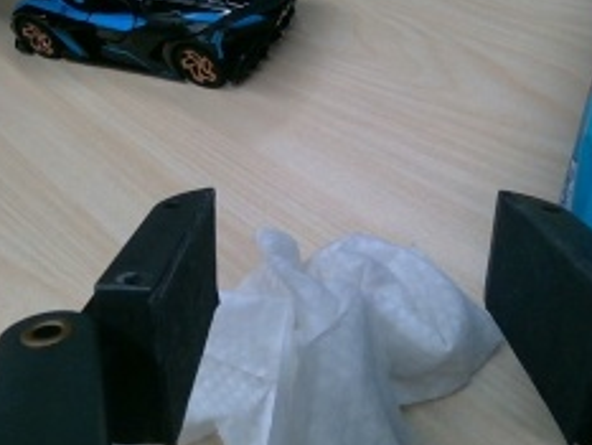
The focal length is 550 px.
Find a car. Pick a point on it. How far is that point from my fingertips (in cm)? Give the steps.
Where the fingertips would meet: pixel (342, 230), depth ≈ 11.2 cm
Car: pixel (174, 16), depth ≈ 22.7 cm
Forward = object depth − fingertip depth = 22.7 − 11.2 = 11.5 cm
Right of the fingertips ≈ -6.0 cm
Down from the fingertips ≈ -8.0 cm
Total distance = √(forward² + right² + down²) = √(11.5² + (-6.0)² + (-8.0)²) = 15.2 cm
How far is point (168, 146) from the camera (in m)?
0.216
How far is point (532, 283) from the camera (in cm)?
8.6
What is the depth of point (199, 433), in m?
0.141
